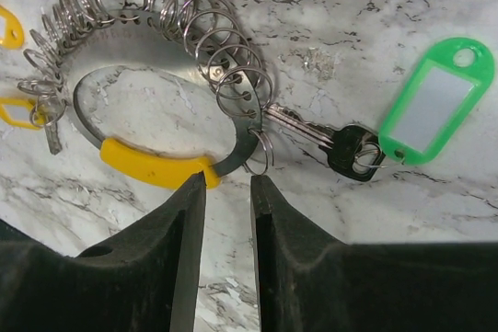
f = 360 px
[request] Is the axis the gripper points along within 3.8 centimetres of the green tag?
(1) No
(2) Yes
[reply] 1
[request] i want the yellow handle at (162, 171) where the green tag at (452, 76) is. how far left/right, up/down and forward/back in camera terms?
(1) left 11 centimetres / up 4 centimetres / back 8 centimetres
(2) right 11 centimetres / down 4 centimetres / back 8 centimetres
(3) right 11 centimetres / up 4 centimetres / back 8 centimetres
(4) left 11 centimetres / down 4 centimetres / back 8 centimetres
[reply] 3
